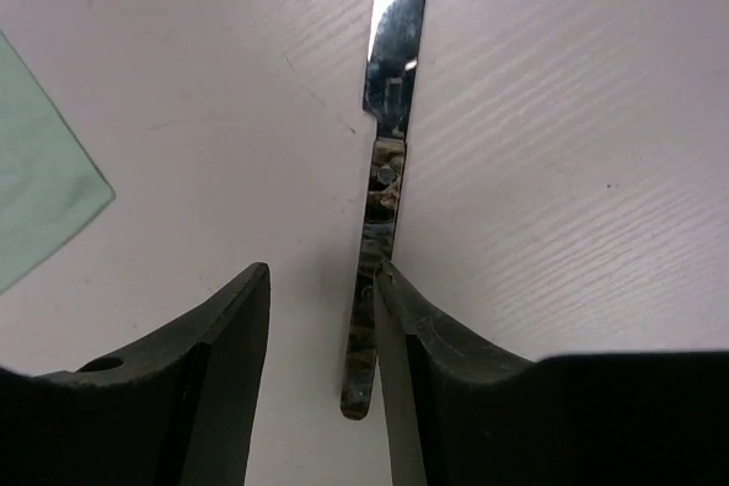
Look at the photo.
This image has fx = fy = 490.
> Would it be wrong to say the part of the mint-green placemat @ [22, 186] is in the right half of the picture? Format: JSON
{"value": "yes"}
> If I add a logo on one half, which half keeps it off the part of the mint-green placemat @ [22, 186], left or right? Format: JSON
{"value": "right"}
